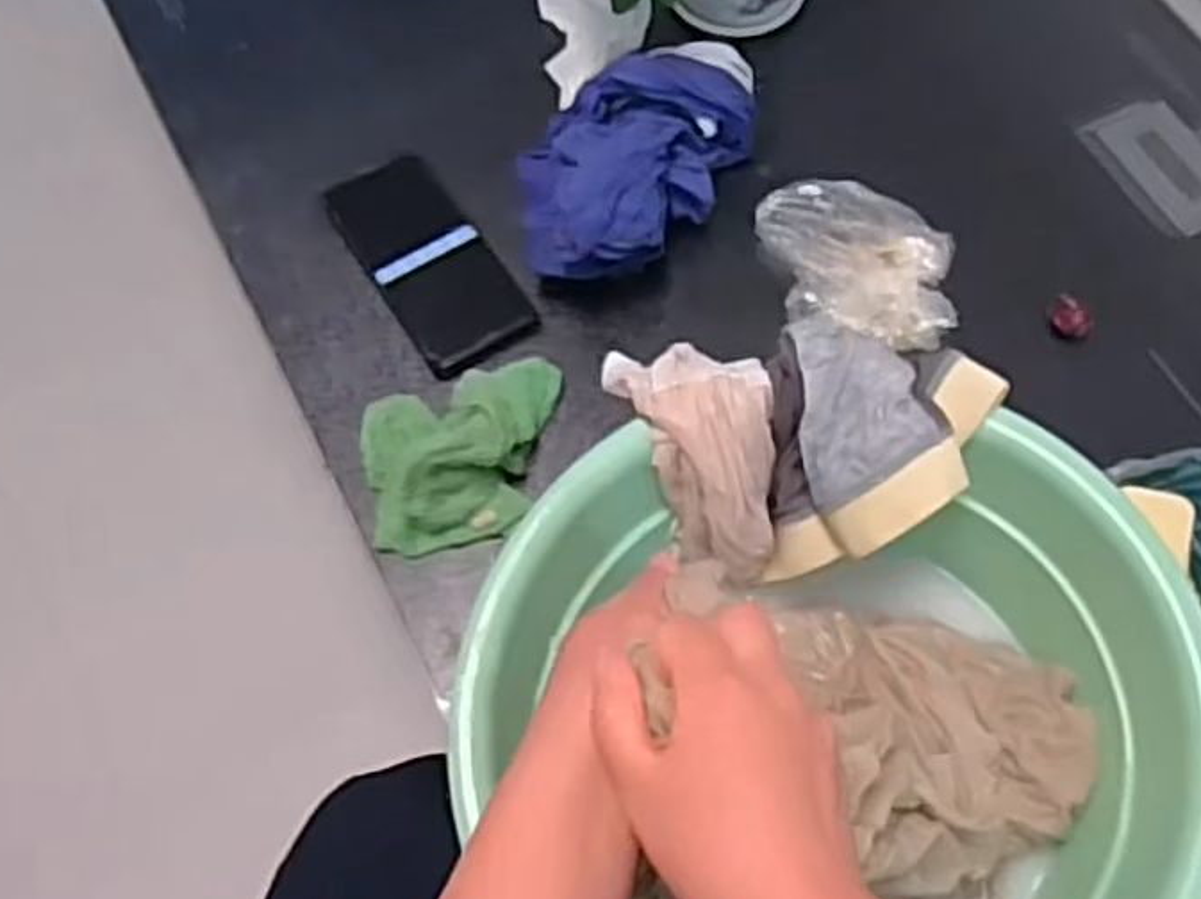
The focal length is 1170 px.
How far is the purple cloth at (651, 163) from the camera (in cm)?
76.8
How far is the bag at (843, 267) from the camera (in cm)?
77.0
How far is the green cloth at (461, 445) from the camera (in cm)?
70.5
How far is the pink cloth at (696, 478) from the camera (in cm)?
62.1
